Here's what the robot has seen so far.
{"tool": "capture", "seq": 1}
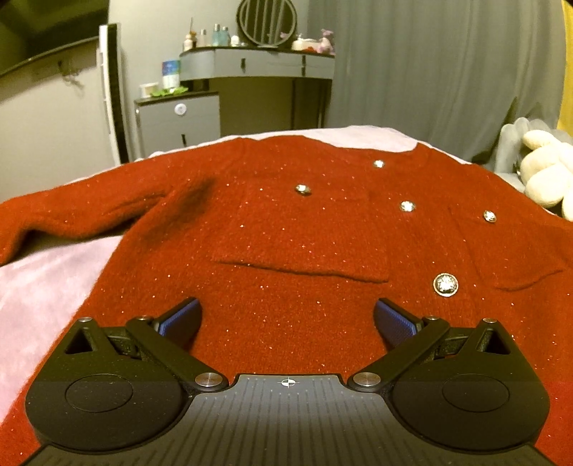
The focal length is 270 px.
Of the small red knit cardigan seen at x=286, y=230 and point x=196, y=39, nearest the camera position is the small red knit cardigan seen at x=286, y=230.
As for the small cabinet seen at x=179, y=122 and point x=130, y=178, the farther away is the small cabinet seen at x=179, y=122.
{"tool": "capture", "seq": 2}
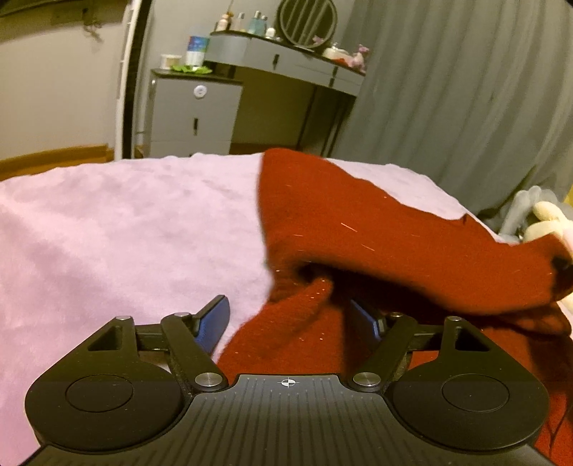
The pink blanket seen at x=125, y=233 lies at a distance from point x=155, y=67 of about 134.0 centimeters.
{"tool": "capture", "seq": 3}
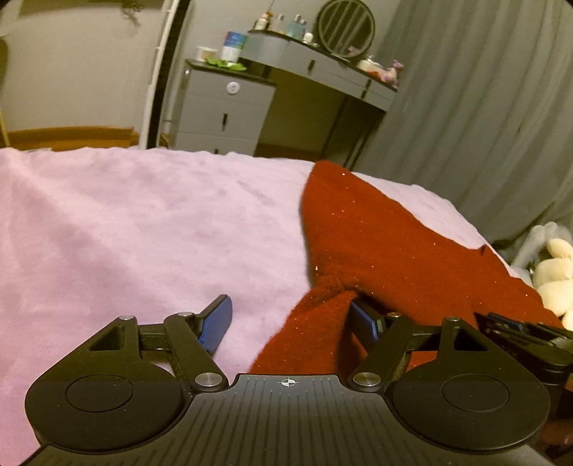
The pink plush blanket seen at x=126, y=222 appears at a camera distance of 16.7 centimeters.
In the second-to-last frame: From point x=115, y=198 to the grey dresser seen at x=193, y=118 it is 98.5 centimeters.
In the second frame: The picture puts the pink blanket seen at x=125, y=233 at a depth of 17.0 centimeters.
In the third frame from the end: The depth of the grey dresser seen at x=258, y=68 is 114.9 centimeters.
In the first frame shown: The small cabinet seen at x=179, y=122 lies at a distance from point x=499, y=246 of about 124.7 centimeters.
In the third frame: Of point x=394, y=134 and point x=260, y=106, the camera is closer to point x=260, y=106.
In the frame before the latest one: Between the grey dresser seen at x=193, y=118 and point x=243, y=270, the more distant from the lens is the grey dresser seen at x=193, y=118.
